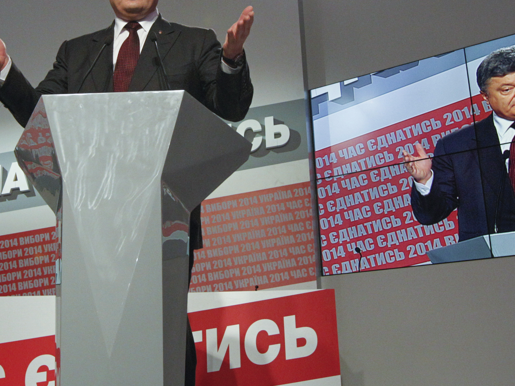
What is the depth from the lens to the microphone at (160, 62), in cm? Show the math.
Edges: (154, 33), (164, 90)
True span parallel to the image plane: about 13.4 cm
Apparent span = sqrt((164 - 154)^2 + (90 - 33)^2) = 58 px
Focal length: about 740 px
Distance from the camera = focal length * true span / apparent span = 740 * 13.4 / 58 = 171.0 cm
